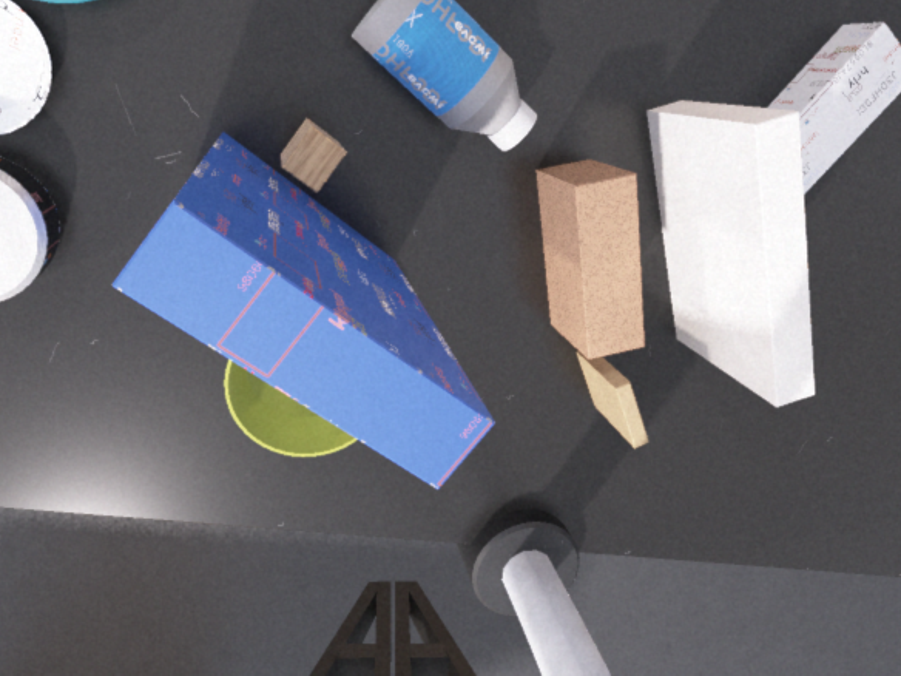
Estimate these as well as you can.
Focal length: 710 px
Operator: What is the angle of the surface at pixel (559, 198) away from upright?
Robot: 0 deg
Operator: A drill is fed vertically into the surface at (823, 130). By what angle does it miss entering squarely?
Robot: 0 deg
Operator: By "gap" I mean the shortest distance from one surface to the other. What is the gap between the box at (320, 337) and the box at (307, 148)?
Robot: 1.0 centimetres
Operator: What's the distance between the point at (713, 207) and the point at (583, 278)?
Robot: 9.1 centimetres
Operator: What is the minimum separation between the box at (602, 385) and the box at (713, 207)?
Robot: 6.6 centimetres
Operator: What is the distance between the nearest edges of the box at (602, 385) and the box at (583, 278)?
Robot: 2.4 centimetres
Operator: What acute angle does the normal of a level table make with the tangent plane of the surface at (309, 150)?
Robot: 89 deg
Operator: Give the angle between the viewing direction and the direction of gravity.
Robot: 25 deg
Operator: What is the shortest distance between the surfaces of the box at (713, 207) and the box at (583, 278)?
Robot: 4.5 centimetres
